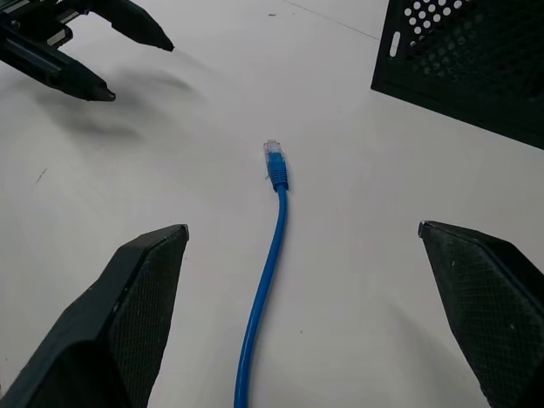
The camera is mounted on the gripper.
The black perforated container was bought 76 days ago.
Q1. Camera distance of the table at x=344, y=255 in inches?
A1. Seen from the camera, the table at x=344, y=255 lies at a depth of 7.1in.

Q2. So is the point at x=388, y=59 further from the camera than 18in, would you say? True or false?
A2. false

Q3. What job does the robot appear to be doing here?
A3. Probably reaching for a cable

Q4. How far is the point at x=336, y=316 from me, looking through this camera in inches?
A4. From the viewpoint of this photo, the point at x=336, y=316 is 6.3in away.

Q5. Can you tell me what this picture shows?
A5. A blue network cable with a clear plug lies on a pale surface between two dark gripper fingers, with another black gripper at the upper left and a black perforated container at the upper right.

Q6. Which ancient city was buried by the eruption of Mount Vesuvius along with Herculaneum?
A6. Pompeii

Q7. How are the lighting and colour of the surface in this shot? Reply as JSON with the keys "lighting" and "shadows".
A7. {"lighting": "soft and fairly dim", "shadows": "soft"}

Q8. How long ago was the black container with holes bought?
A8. 76 days ago

